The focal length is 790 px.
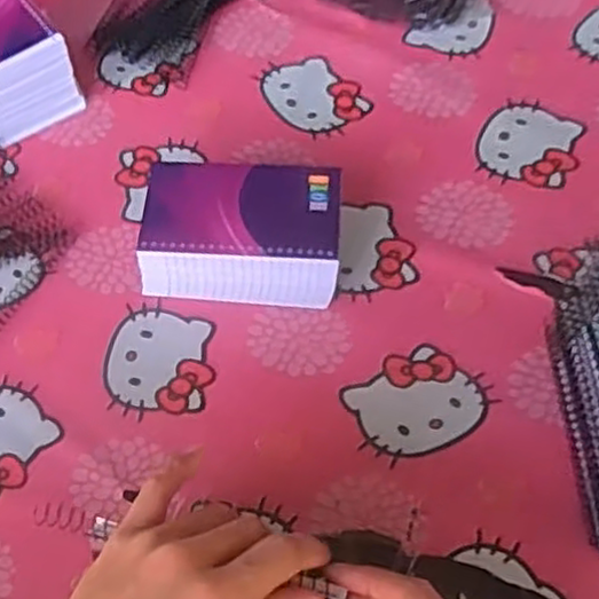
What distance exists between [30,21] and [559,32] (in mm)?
443

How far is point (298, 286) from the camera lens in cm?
54.5

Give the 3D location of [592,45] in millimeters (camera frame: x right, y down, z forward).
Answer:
(238, -203, 752)

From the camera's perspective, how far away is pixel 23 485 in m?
0.478

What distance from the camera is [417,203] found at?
635mm

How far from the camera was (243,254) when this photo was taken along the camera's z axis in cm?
53.0

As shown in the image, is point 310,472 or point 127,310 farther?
point 127,310

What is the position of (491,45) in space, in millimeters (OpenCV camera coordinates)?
(156, -206, 748)

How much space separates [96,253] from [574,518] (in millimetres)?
373

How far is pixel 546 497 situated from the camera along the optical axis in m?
0.496

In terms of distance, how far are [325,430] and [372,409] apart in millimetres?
34

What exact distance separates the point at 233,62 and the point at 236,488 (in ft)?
1.299

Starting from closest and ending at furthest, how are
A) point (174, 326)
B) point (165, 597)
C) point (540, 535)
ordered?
point (165, 597) < point (540, 535) < point (174, 326)

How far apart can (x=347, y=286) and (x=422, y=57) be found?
25.0 centimetres

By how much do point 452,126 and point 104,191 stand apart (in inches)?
11.05

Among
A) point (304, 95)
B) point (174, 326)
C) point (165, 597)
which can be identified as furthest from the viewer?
point (304, 95)

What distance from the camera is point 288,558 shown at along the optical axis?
0.341 metres

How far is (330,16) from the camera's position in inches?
30.10

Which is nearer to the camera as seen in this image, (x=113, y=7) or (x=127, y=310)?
(x=127, y=310)

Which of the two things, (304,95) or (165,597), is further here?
(304,95)

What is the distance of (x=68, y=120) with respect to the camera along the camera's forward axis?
67.5 centimetres

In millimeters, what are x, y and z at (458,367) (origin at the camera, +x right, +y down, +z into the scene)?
(104, 49, 550)

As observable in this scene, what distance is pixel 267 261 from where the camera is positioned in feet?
1.747
